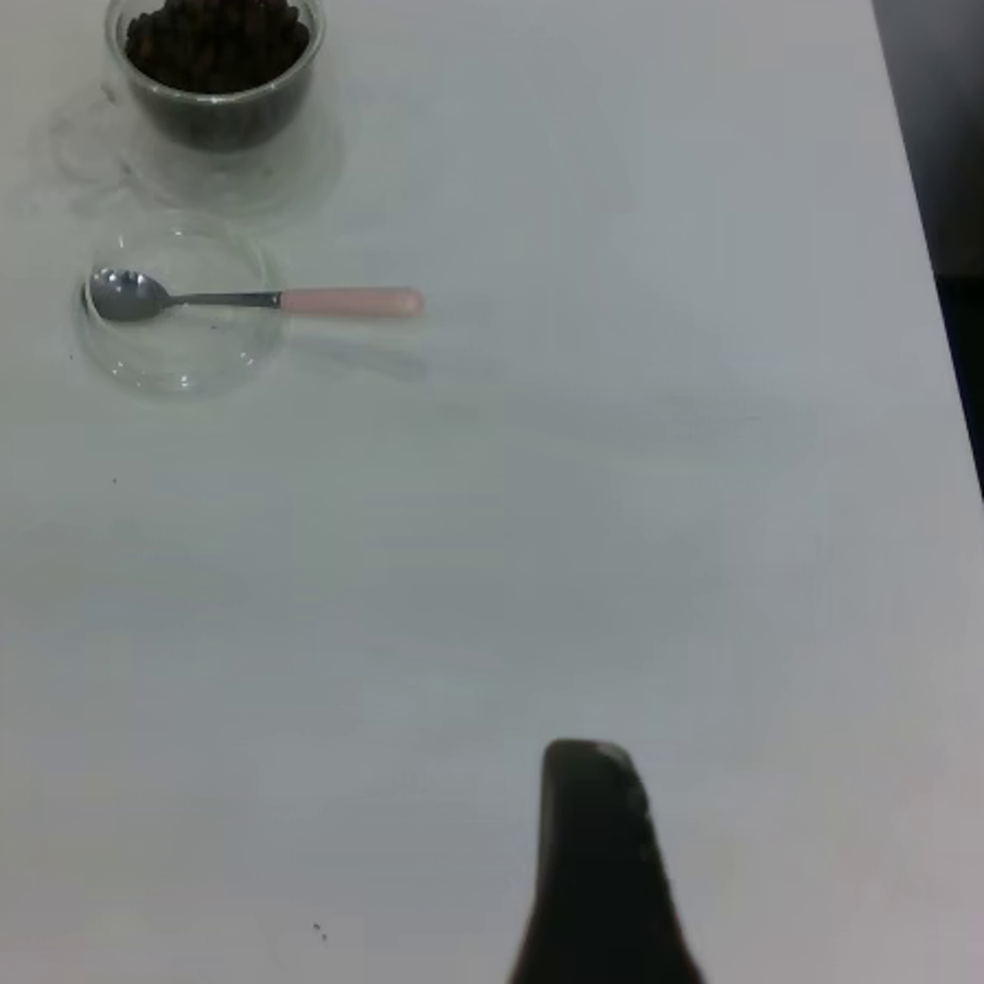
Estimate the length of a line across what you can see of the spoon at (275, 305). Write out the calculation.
Real size ≈ 13.8 cm
Edge pixels: (86, 293), (419, 315)
Size in pixels = √((419 − 86)² + (315 − 293)²) = 334 px
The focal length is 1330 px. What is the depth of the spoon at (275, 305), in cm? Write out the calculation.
Distance from the camera = focal length × real size / size in pixels = 1330 × 13.8 / 334 = 55.0 cm
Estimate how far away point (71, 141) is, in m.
0.604
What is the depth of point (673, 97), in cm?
62.1
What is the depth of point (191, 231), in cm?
57.9
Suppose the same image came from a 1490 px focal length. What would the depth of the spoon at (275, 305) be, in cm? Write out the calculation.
Distance from the camera = focal length × real size / size in pixels = 1490 × 13.8 / 334 = 61.6 cm
